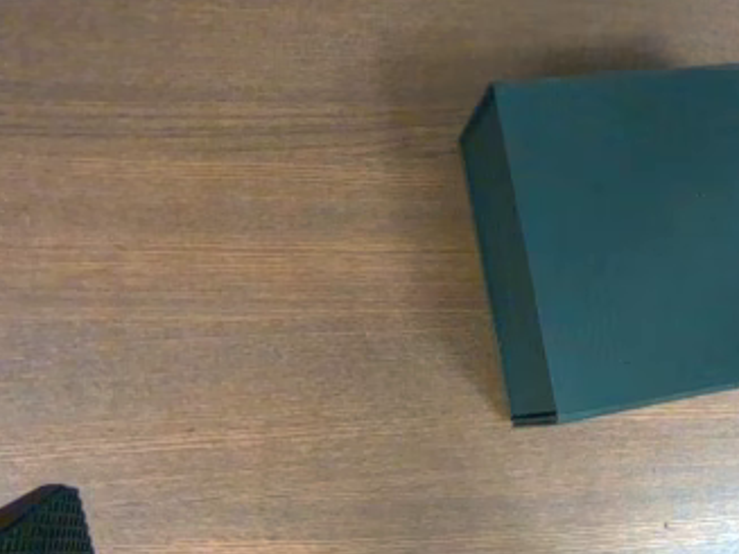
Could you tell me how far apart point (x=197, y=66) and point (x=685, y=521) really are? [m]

~0.409 m.

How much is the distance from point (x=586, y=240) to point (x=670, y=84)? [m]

~0.109 m.

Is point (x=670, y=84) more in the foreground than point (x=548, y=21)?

Yes.

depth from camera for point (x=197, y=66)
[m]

~0.458 m.

